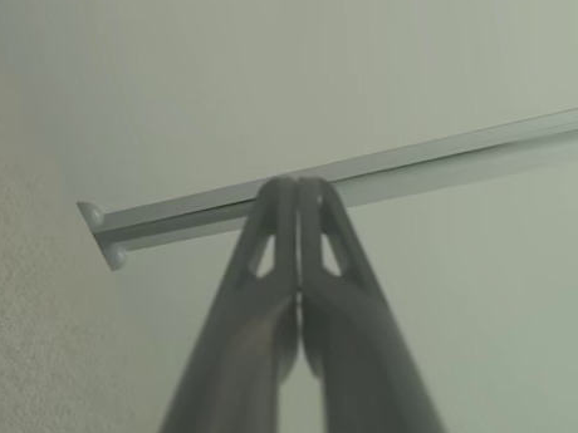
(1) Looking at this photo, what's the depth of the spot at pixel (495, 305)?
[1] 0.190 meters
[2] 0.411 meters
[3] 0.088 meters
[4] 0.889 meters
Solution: [4]
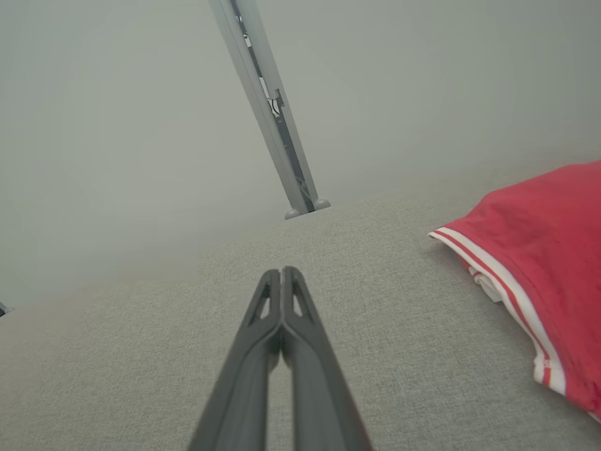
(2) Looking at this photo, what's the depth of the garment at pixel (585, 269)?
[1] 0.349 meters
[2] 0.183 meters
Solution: [2]
